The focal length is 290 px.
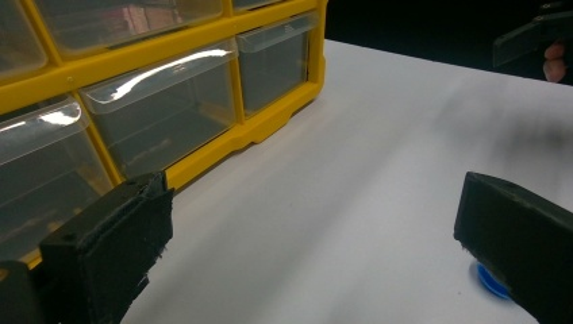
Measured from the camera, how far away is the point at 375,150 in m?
0.296

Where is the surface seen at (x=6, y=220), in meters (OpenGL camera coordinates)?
(-0.153, -0.032, -0.159)

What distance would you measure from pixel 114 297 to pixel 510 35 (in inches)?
13.56

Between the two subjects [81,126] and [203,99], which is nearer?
[81,126]

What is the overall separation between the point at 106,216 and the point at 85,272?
0.013m

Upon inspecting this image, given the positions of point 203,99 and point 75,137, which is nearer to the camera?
point 75,137

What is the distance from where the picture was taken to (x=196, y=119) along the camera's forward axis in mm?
244

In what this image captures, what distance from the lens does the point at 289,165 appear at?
0.909 ft

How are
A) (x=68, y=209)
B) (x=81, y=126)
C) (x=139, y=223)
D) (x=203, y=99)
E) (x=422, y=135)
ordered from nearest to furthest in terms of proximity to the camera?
(x=139, y=223), (x=81, y=126), (x=68, y=209), (x=203, y=99), (x=422, y=135)

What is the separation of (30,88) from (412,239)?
9.68 inches

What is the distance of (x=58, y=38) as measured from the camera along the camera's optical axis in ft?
0.483

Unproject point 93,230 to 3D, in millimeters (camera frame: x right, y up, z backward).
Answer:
(-40, -14, -60)

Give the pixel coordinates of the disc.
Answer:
(488, 280)

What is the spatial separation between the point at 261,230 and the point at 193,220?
0.053 meters

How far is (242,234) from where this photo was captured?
217mm

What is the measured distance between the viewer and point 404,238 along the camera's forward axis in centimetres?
21.5

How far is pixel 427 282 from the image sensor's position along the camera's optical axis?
188mm

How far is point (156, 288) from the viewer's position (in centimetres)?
18.5
